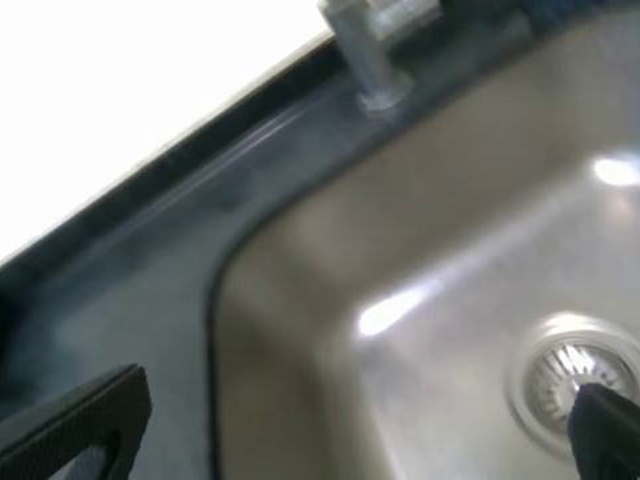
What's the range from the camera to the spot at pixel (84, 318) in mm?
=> 385 millimeters
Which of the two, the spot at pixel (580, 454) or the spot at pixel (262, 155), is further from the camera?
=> The spot at pixel (262, 155)
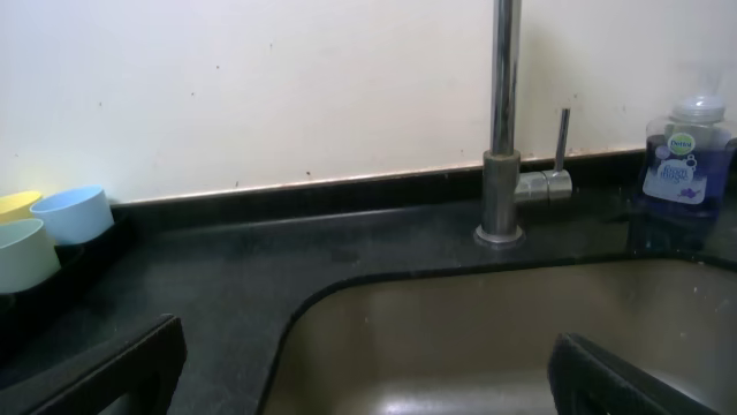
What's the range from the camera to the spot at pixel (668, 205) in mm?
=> 421 millimeters
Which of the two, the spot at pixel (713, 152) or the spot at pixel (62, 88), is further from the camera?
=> The spot at pixel (62, 88)
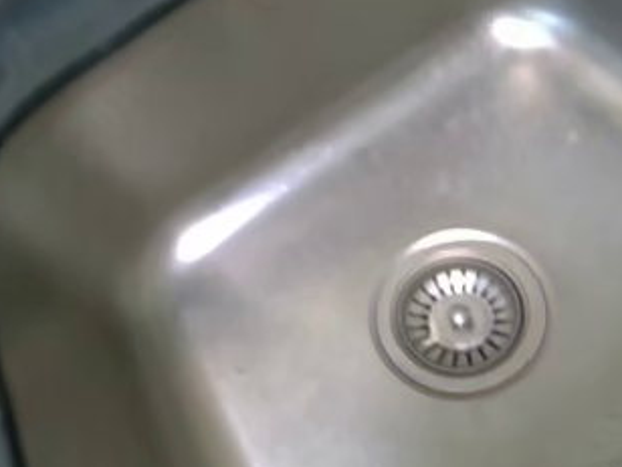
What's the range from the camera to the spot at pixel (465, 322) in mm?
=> 425 millimeters
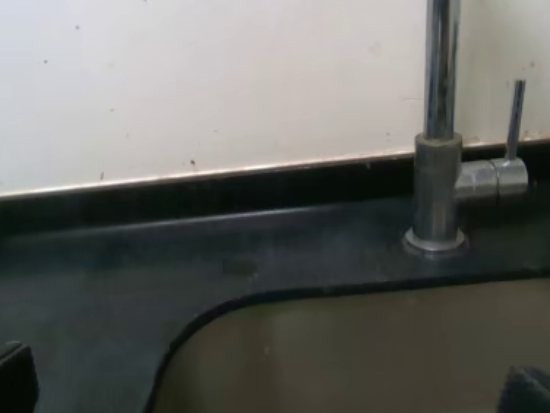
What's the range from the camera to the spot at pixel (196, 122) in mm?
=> 468 millimeters
